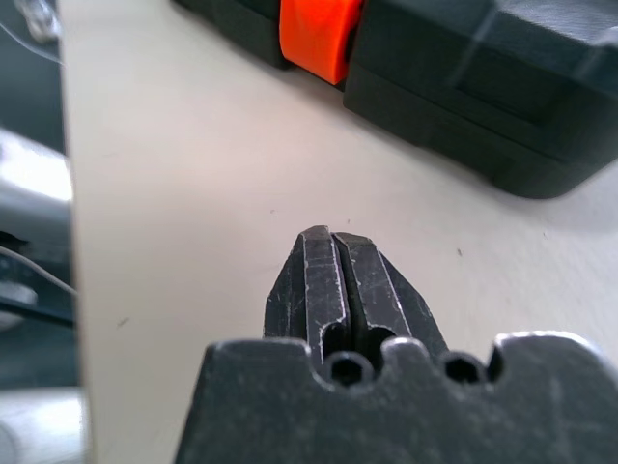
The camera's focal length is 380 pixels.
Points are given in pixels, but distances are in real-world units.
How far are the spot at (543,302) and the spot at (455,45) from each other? 93mm
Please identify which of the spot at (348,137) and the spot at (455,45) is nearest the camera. the spot at (455,45)
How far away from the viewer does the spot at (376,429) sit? 41mm
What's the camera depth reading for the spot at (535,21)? 116mm
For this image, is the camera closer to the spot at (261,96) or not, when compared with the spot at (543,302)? no
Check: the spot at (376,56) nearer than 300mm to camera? yes
